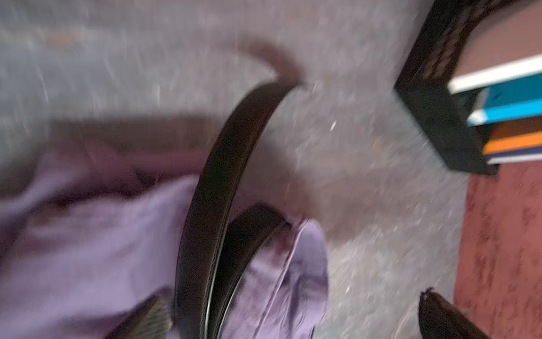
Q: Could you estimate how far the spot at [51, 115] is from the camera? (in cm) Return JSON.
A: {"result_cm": 22.1}
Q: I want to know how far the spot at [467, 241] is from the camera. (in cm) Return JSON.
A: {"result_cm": 62.0}
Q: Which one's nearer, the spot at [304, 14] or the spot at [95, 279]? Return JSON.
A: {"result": "spot at [95, 279]"}
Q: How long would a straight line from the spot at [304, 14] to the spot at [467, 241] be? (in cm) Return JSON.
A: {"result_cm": 65.3}
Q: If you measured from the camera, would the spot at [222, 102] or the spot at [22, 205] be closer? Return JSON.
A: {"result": "spot at [22, 205]"}
